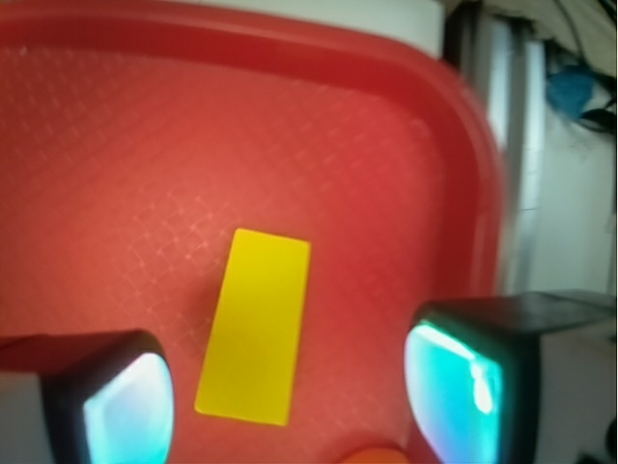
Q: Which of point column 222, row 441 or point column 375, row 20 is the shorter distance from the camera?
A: point column 222, row 441
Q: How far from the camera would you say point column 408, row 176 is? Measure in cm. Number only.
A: 14.8
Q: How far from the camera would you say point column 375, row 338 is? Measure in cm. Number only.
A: 14.1
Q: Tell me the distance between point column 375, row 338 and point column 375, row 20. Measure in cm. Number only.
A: 15.4
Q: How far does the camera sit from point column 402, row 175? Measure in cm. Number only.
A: 14.8
